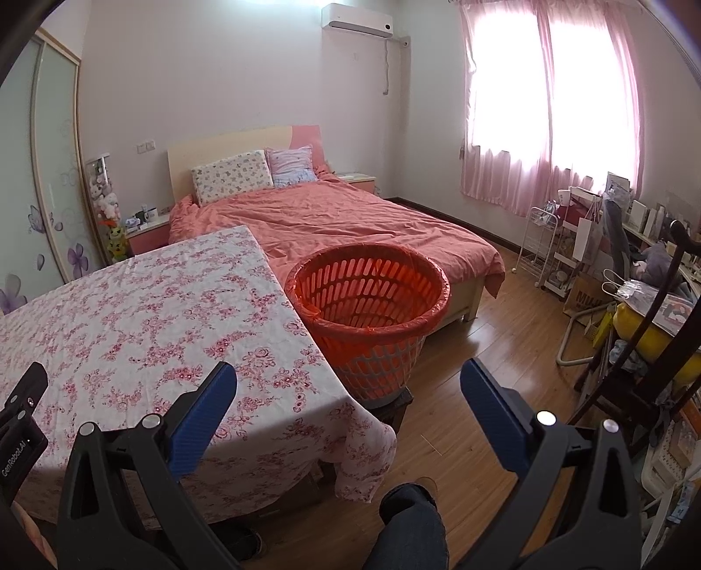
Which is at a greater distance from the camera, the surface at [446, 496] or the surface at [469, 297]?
The surface at [469, 297].

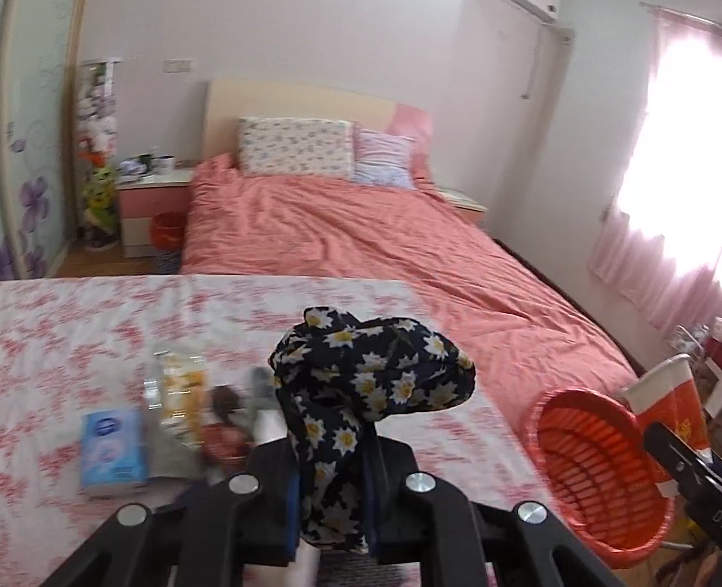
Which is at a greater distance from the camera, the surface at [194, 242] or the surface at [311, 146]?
The surface at [311, 146].

